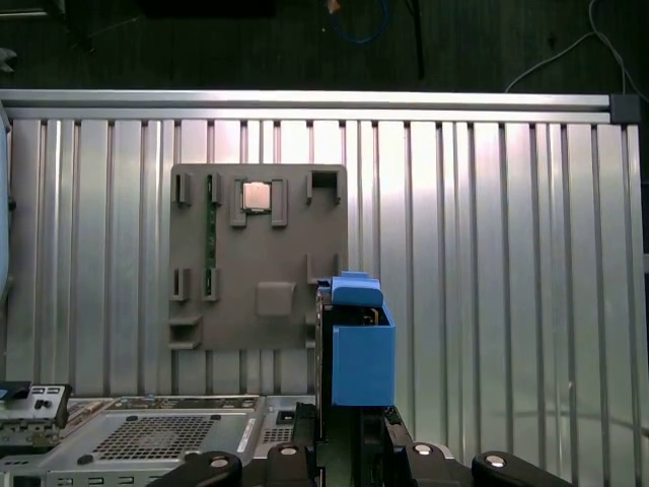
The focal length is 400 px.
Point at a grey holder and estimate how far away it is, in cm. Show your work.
Position in the image: (260, 230)
Edges: (257, 347), (259, 165)
Apparent size = √((259 − 257)² + (347 − 165)²) = 182 px
Real size ≈ 21.2 cm
Depth = focal length × real size ÷ apparent size = 400 × 21.2 ÷ 182 = 46.6 cm
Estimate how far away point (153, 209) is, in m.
0.471
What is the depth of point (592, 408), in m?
0.480
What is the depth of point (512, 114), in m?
0.495
